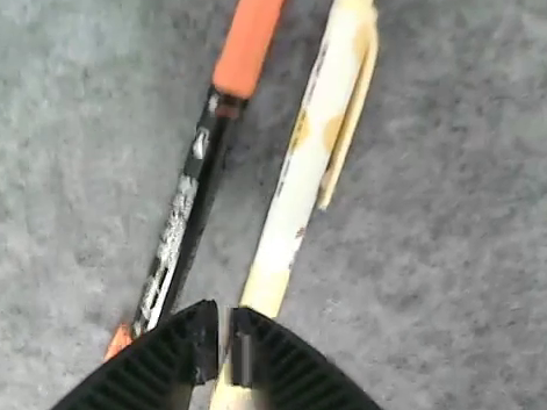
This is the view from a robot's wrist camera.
What is the true 3D distance from the cream pen at (304, 187) to the orange-capped pen at (200, 177)? Answer in inches. Return JSON. -> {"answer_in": 1.1}
please estimate depth for the cream pen at (304, 187)
Answer in inches. Return JSON. -> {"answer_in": 5.4}
Quick sanity check: the orange-capped pen at (200, 177) more than 8 in out from the camera? Return JSON. -> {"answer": false}
